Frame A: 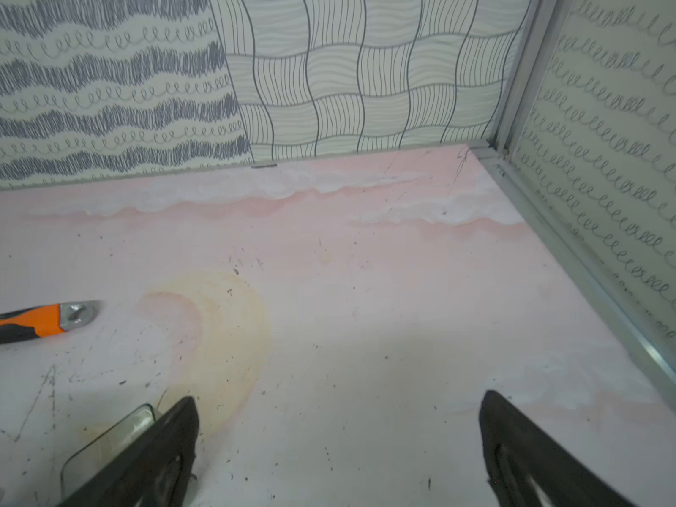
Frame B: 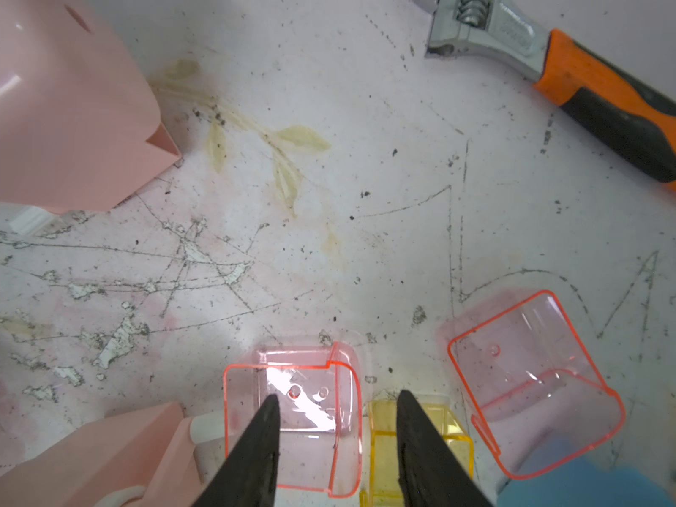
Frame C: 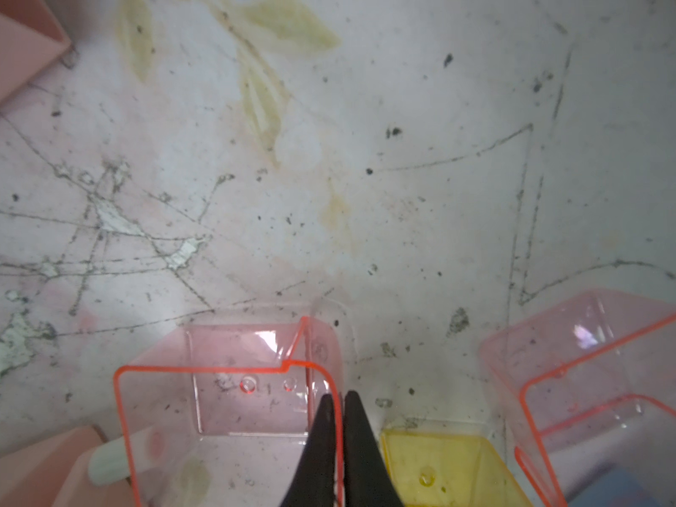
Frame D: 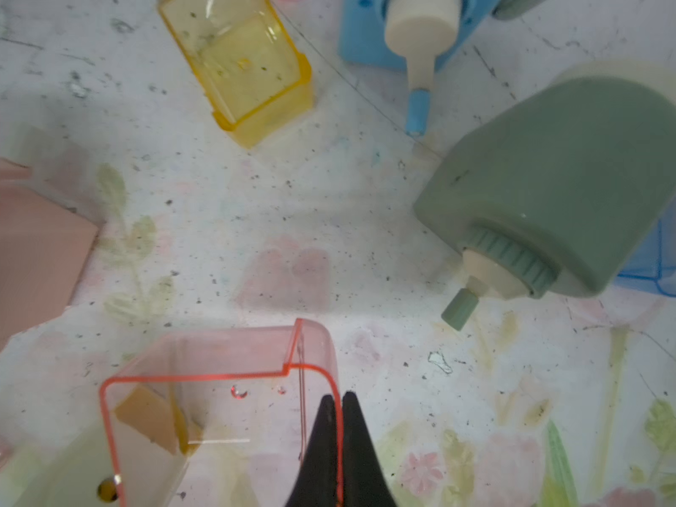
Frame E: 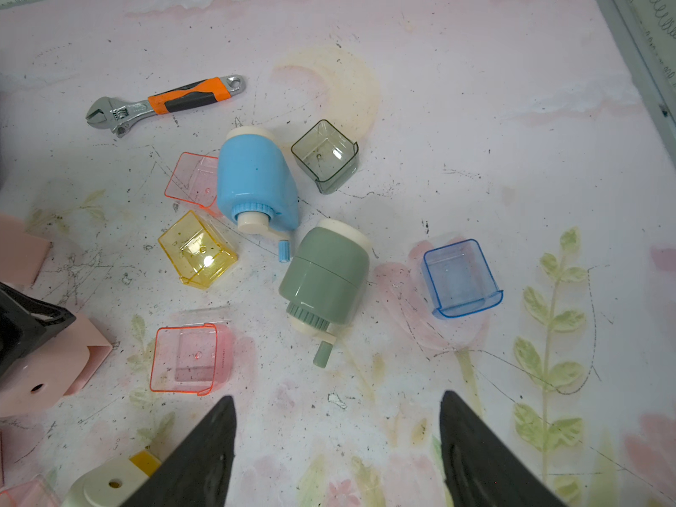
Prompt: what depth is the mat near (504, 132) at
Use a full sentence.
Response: The camera's distance to the mat near (504, 132) comes out to 30.7 cm.

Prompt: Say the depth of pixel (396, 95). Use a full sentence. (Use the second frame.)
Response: The distance from the camera to pixel (396, 95) is 14.8 cm.

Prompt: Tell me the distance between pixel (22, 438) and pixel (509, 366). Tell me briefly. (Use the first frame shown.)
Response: Straight-line distance, pixel (22, 438) to pixel (509, 366): 34.7 cm.

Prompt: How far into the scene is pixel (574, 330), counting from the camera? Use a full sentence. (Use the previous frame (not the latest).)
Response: The estimated depth of pixel (574, 330) from the camera is 18.5 cm.

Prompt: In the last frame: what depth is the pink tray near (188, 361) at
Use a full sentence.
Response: From the lens, the pink tray near (188, 361) is about 27.8 cm away.

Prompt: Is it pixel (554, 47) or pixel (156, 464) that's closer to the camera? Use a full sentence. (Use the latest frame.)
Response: Looking at pixel (554, 47) and pixel (156, 464), the camera sits closer to pixel (156, 464).

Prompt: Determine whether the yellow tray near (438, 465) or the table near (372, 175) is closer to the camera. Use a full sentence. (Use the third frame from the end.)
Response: Checking the yellow tray near (438, 465) against the table near (372, 175), the one with less depth is the table.

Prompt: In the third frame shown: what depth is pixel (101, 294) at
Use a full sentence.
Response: The camera is separated from pixel (101, 294) by 10.1 cm.

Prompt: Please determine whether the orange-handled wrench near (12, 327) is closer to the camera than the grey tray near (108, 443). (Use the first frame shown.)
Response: No

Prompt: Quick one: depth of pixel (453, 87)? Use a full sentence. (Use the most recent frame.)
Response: Pixel (453, 87) has a depth from the camera of 32.6 cm.

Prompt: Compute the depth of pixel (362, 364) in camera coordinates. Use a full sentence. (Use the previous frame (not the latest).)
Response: As far as I can tell, pixel (362, 364) is 17.7 cm from the camera.

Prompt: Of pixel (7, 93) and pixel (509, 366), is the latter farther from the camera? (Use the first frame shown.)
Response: No

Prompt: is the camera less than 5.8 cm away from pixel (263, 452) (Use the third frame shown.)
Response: No

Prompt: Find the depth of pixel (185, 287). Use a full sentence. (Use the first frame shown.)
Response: Along the camera's viewing axis, pixel (185, 287) is 27.4 cm out.

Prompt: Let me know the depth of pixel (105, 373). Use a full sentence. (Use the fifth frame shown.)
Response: As far as I can tell, pixel (105, 373) is 28.3 cm from the camera.

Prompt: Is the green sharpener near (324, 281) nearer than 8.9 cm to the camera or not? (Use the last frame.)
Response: No

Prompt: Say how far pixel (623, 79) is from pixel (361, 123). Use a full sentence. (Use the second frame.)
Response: The Euclidean distance from pixel (623, 79) to pixel (361, 123) measures 12.2 cm.

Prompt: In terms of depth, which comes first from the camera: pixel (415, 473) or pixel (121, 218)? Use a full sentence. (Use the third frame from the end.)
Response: Comparing how far pixel (415, 473) and pixel (121, 218) are from the camera, the nearer is pixel (121, 218).

